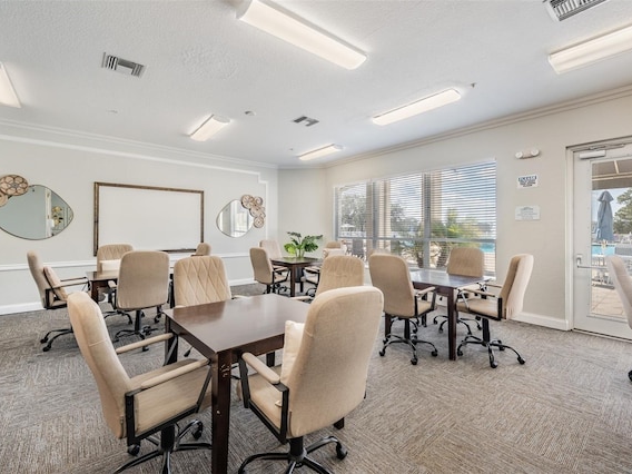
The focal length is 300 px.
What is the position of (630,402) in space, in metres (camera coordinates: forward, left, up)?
(2.13, -2.27, -1.19)

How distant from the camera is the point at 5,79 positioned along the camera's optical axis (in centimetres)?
299

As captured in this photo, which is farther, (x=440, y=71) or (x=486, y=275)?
(x=486, y=275)

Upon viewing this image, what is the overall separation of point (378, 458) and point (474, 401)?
0.98m

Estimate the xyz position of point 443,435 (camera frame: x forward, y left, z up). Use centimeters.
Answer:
(182, -78, -121)

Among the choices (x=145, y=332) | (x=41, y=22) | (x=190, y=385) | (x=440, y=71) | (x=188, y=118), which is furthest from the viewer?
(x=188, y=118)

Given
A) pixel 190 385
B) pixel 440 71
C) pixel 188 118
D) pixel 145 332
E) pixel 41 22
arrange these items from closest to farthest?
1. pixel 190 385
2. pixel 41 22
3. pixel 440 71
4. pixel 145 332
5. pixel 188 118

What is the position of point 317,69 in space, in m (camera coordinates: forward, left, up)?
(2.86, -0.02, 1.60)

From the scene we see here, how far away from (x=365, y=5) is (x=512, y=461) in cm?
293

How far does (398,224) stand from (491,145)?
77.7 inches

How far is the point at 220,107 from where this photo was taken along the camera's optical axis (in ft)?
12.4

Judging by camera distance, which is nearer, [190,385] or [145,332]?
[190,385]

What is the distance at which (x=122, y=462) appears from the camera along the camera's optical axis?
1611mm

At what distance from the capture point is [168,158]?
571 cm

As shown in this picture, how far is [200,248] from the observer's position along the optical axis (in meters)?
5.15

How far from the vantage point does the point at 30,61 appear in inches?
108

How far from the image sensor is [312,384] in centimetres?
121

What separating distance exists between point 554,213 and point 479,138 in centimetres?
147

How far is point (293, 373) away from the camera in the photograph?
1.20 metres

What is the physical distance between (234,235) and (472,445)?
5.73 meters

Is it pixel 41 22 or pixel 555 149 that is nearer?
pixel 41 22

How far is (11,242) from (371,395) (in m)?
5.38

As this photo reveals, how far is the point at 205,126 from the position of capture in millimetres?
4344
